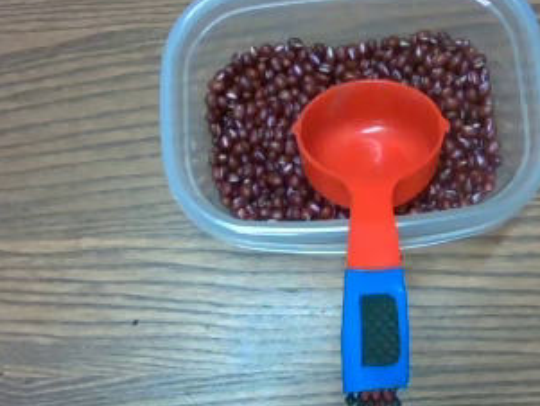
The segment joining the bowl near column 350, row 2 and the scoop near column 370, row 128 has a length of 5.8 centimetres.
To grasp the blue handle near column 374, row 333, the gripper must open about 2.3 centimetres.
Lengthwise, the blue handle near column 374, row 333 comes in at around 4.2 centimetres.
For the bowl near column 350, row 2 versus the blue handle near column 374, row 333, closer to the camera is the blue handle.
